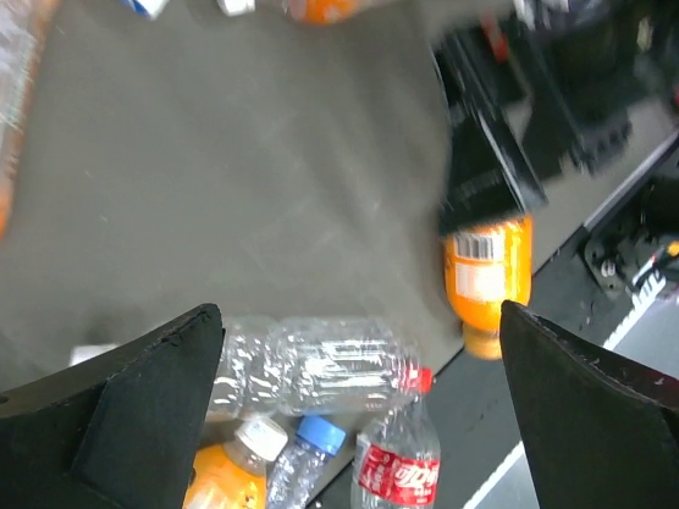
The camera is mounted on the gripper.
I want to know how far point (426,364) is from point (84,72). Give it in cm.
Roughly 31.6 cm
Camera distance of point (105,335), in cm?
Roughly 30.1 cm
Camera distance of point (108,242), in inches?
Roughly 11.6 in
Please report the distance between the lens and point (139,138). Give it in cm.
Roughly 29.5 cm
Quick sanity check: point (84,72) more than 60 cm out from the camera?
No
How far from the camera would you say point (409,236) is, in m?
Roughly 0.372 m
